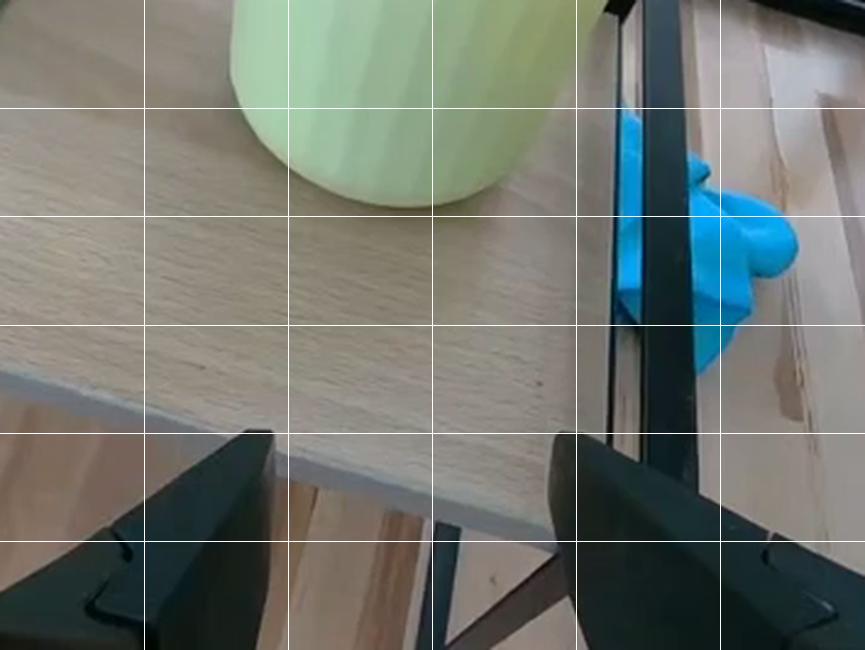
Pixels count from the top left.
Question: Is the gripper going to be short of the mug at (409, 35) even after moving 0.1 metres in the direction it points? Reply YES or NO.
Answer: NO

